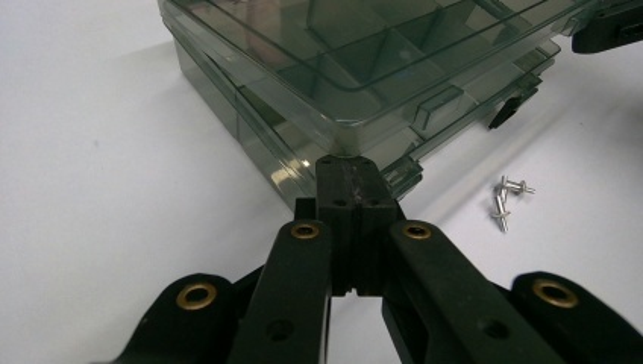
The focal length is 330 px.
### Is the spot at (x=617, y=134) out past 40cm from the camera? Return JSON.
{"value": false}

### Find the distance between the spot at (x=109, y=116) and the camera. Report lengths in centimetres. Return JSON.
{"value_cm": 16.6}

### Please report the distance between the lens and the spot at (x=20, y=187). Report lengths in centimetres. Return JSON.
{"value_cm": 13.9}

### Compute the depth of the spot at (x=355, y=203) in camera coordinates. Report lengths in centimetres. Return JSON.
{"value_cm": 8.4}

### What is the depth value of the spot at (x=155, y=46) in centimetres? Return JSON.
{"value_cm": 19.7}

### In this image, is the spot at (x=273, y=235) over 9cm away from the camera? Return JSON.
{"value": true}

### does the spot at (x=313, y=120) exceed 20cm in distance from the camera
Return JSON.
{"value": false}

